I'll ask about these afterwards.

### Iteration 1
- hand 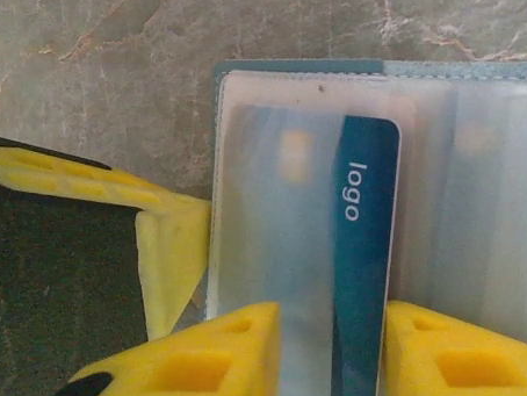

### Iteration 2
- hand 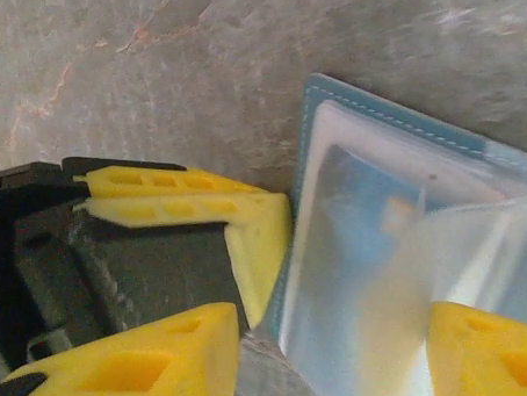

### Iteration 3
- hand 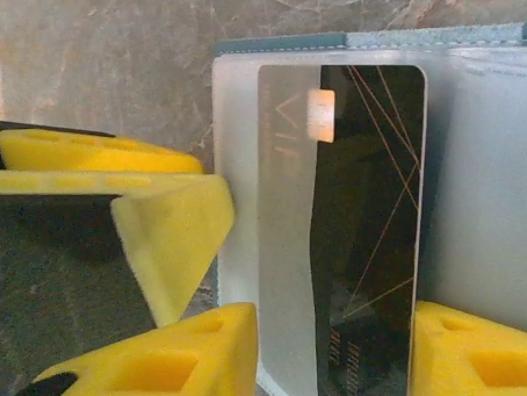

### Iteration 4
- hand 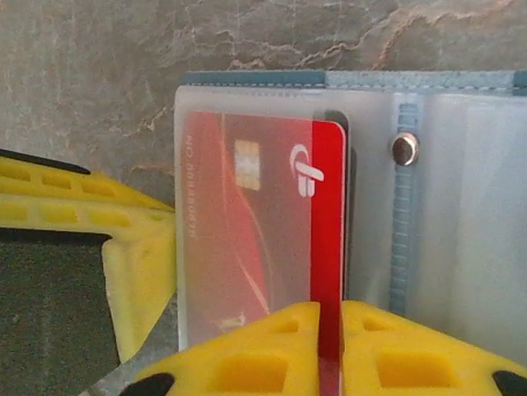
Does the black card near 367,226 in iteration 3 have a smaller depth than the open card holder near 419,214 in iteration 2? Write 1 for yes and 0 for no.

1

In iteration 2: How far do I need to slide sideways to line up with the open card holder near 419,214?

Right 2 centimeters

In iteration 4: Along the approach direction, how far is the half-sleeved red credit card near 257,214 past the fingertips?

2 centimeters

